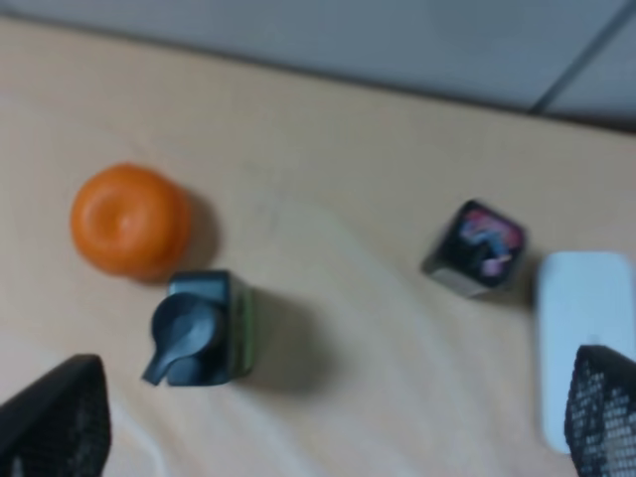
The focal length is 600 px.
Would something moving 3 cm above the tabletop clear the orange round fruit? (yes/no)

no

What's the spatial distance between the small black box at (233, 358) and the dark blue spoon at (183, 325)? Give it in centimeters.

4.5

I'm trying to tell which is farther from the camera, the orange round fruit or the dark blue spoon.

orange round fruit

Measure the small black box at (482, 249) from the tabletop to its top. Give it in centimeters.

8.3

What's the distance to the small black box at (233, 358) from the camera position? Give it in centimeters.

31.1

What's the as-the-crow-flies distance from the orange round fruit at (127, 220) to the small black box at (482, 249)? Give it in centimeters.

21.8

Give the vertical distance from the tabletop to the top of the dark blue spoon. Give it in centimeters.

15.5

